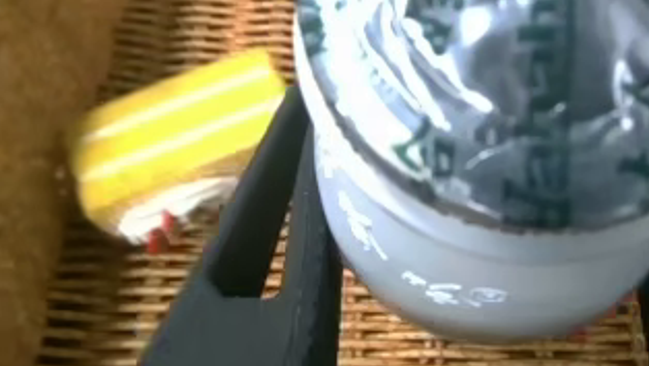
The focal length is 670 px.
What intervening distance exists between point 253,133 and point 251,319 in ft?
0.372

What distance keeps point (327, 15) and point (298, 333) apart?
42 millimetres

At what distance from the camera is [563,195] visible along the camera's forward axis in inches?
2.61

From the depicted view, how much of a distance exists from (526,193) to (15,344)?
0.563ft

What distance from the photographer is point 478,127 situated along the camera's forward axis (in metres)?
0.068

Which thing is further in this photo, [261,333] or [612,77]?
[261,333]

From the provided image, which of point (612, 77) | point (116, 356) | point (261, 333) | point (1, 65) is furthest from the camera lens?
point (116, 356)

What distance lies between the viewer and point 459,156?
6.8 centimetres

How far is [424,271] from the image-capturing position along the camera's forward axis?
0.086 metres

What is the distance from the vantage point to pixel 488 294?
0.279 feet

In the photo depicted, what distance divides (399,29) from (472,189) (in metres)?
0.018

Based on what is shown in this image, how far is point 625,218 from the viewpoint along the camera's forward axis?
6.6 centimetres

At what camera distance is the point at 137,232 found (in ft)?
0.678

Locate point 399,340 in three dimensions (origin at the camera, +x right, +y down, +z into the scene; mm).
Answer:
(23, 45, 199)

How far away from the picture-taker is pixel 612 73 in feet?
0.213

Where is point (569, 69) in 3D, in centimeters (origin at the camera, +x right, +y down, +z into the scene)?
(2.5, -1.1, 6.5)

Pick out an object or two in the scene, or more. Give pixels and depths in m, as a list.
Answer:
- white bottle (528,133): 0.066 m

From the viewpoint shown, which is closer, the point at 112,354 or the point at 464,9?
the point at 464,9
